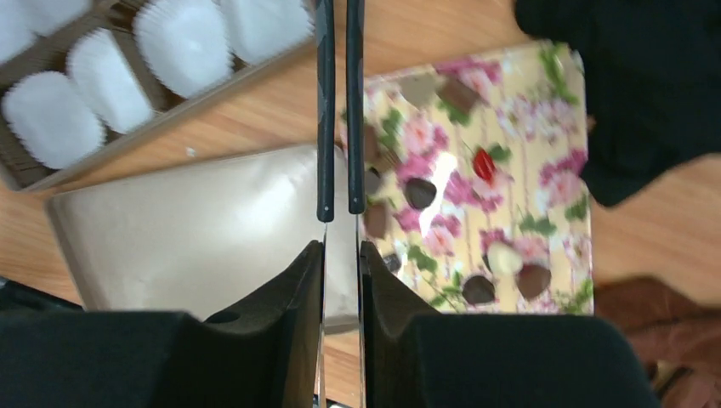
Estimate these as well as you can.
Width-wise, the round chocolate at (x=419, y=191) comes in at 3.0 cm.
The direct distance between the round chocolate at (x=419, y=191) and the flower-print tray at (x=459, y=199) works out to 4.4 cm.
